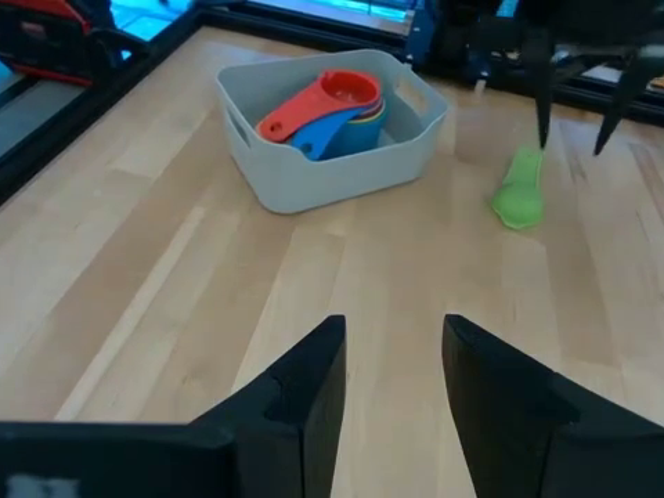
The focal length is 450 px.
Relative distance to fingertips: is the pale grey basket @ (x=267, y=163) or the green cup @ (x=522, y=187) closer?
The pale grey basket
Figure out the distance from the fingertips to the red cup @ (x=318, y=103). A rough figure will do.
35 centimetres
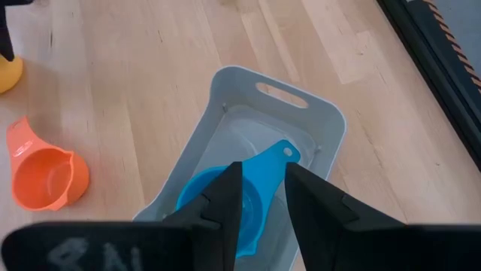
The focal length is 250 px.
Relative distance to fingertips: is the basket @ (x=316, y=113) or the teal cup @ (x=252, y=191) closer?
The teal cup
